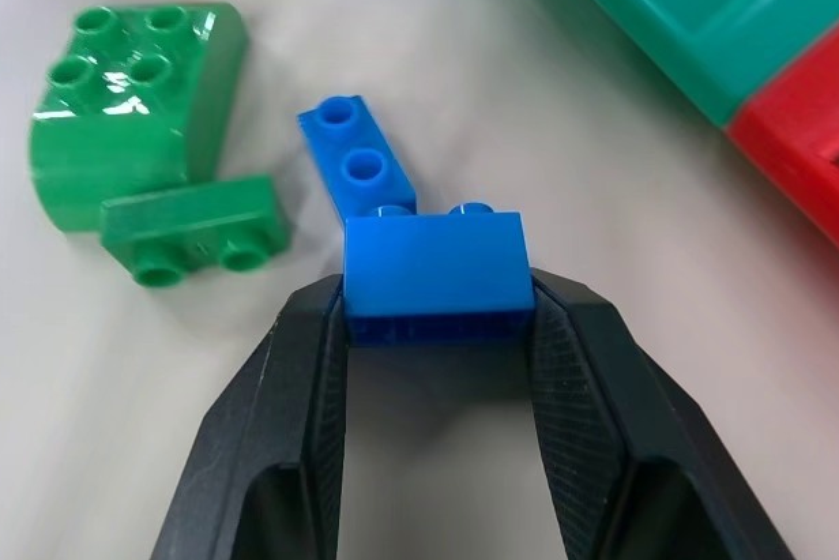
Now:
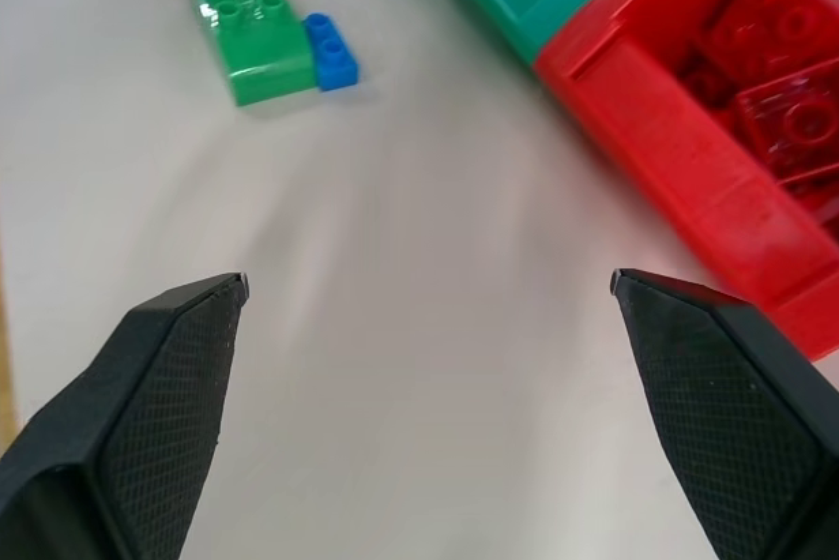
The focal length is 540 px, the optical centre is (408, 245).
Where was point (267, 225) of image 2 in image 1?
hidden
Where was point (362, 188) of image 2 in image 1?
hidden
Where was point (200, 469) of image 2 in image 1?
on the gripper
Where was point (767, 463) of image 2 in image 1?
on the gripper
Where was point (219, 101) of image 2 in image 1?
hidden
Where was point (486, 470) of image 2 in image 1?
out of view
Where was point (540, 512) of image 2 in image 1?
out of view
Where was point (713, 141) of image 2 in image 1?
out of view
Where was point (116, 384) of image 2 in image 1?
on the gripper
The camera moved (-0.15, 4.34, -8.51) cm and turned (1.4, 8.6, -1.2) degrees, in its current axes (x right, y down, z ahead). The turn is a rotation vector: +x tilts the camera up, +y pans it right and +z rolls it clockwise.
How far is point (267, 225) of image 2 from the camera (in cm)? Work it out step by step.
In image 1: hidden, so can't triangulate
Estimated depth ≈ 18.5 cm
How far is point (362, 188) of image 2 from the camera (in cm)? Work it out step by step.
In image 1: hidden, so can't triangulate
Estimated depth ≈ 19.6 cm
